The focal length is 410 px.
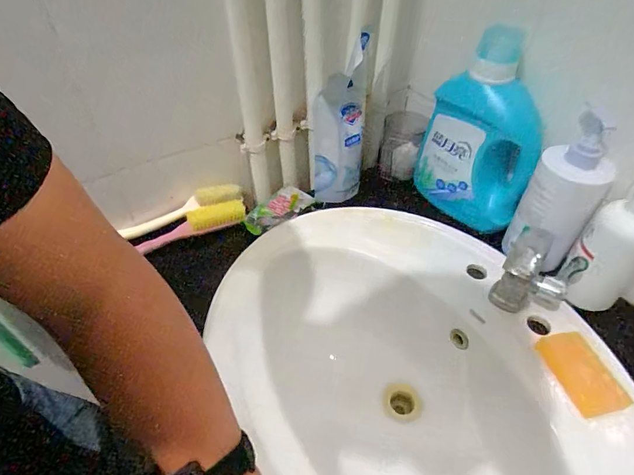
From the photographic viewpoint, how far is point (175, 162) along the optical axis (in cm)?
67.2

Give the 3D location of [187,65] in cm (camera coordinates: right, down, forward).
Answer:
(-18.5, -24.5, 58.3)

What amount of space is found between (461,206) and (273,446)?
0.430 metres

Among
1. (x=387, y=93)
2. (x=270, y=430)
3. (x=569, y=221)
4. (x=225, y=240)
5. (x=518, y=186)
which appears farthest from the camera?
(x=387, y=93)

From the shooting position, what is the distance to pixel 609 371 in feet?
1.440

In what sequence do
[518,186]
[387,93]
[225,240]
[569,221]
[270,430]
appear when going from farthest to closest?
[387,93] > [225,240] > [518,186] > [569,221] > [270,430]

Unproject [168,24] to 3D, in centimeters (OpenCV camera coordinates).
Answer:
(-19.8, -28.5, 54.8)

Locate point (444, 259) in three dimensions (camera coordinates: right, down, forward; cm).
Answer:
(18.4, 3.2, 59.3)

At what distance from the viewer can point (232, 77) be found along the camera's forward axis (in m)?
0.589

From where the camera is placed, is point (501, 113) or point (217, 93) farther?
point (217, 93)

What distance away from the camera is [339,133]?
629 mm

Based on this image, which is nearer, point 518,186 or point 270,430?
point 270,430

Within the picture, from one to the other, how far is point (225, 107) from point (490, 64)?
370mm

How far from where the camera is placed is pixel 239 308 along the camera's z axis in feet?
1.773

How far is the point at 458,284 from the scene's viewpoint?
57.0cm

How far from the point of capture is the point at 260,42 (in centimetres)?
58.3

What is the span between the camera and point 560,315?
51.4cm

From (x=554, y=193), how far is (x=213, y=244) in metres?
0.468

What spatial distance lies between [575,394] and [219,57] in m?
0.607

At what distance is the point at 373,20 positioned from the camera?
59.2 centimetres

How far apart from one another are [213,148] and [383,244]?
1.010 ft

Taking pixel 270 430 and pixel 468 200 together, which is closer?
pixel 270 430

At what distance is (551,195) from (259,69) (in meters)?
0.433
